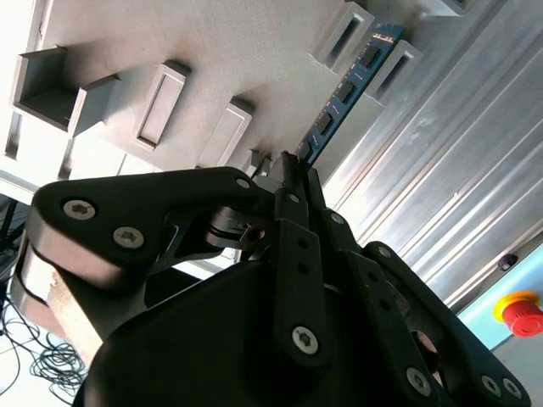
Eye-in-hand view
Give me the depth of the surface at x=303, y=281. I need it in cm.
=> ~8 centimetres
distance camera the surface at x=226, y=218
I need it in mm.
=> ~112 millimetres
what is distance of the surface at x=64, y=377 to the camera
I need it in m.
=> ~1.57 metres
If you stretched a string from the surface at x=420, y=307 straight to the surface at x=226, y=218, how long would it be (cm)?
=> ~7 centimetres
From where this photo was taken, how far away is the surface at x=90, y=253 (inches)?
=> ~3 inches
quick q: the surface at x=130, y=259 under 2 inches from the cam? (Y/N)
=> N
